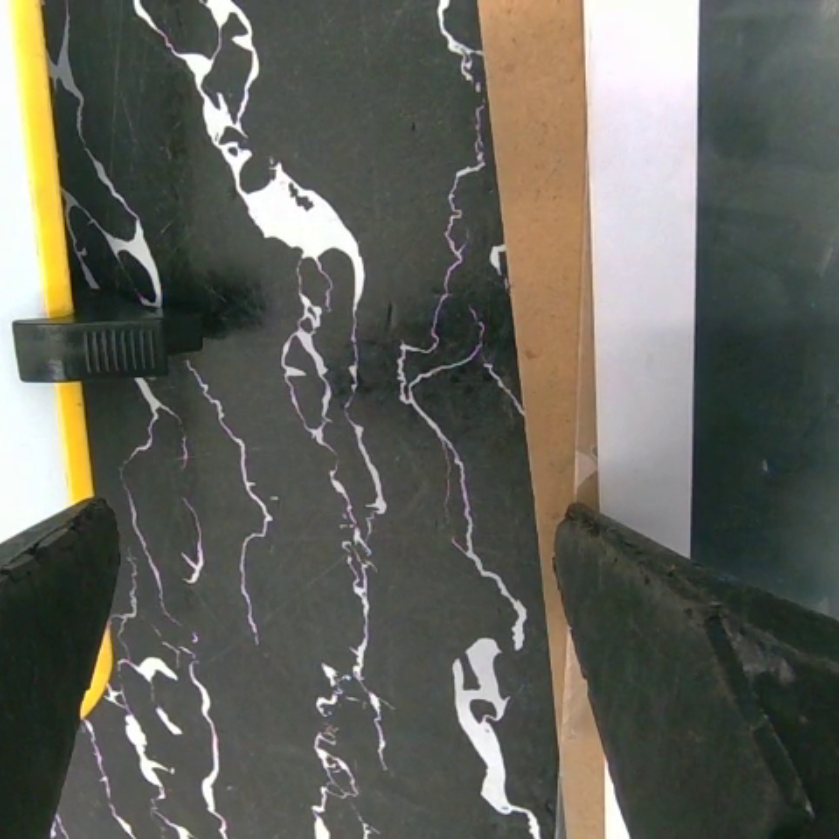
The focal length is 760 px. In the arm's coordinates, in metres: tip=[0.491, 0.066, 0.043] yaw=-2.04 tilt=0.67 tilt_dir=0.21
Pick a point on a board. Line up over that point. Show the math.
Board: at (327, 703)
Where the gripper would land: (388, 467)
Gap right in the picture ≈ -0.017 m
Gap up in the picture ≈ -0.075 m
Picture right, in the arm's axes = (cos(yaw), sin(yaw)) = (cos(-2.04), sin(-2.04)) = (-0.452, -0.892)
Picture up, in the arm's axes = (-sin(yaw), cos(yaw)) = (0.892, -0.452)
Move = gap right × picture right + gap up × picture up = -0.017 × (-0.452, -0.892) + (-0.075) × (0.892, -0.452) = (-0.059, 0.049) m
New position = tip + move = (0.491, 0.066) + (-0.059, 0.049) = (0.432, 0.115) m
Distance to move = √((-0.059)² + 0.049²) = 0.077 m
Lined up to begin with (within 0.02 m)? 0.077 ≥ 0.02, so no
